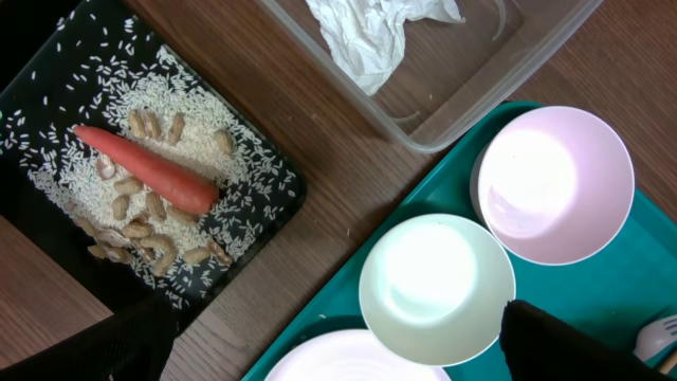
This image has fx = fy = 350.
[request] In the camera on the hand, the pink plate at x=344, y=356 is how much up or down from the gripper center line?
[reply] 7.7 inches down
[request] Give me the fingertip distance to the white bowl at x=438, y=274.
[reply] 8.7 inches
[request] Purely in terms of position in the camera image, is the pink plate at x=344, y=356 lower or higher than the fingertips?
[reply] lower
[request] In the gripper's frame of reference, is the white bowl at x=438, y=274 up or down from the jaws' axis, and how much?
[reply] 4.8 inches down
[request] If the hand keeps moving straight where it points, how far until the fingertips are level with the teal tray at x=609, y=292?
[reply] 6.5 inches
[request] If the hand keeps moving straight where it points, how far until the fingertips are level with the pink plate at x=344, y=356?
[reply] 5.5 inches
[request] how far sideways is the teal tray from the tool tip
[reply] 9.6 inches right
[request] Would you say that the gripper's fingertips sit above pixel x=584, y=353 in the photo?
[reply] yes
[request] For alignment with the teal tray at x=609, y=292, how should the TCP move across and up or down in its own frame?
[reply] 9.6 inches right, then 5.7 inches down
